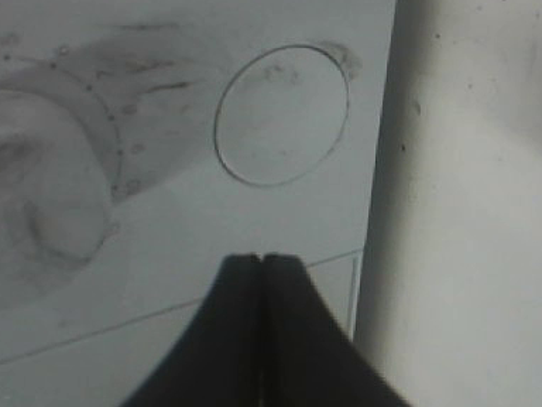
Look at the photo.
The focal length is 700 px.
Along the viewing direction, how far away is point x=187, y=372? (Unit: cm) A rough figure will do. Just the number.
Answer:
8
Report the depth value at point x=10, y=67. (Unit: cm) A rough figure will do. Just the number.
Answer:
13
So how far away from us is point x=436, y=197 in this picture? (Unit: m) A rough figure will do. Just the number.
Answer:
0.19
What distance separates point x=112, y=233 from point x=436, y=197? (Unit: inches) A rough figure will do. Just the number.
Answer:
3
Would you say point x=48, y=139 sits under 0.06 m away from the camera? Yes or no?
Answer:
no
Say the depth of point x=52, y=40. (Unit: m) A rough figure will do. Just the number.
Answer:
0.13
